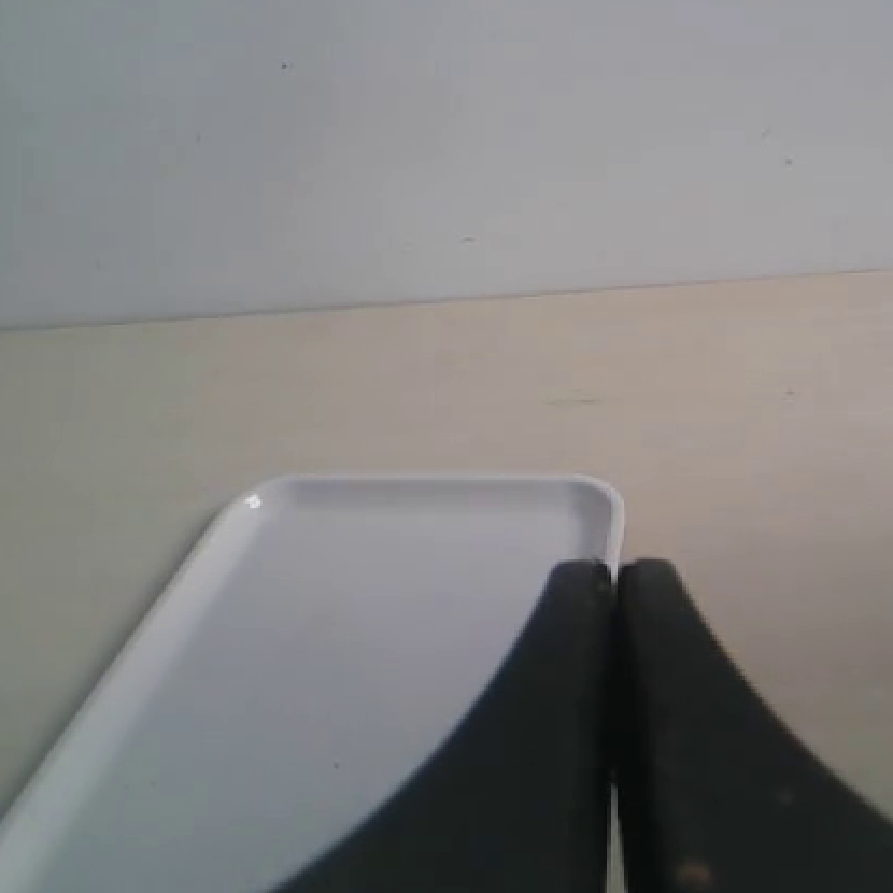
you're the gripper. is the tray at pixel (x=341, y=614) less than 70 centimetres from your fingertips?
Yes
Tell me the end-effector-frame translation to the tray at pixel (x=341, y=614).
Left 11.0 centimetres / down 19.2 centimetres / forward 28.4 centimetres
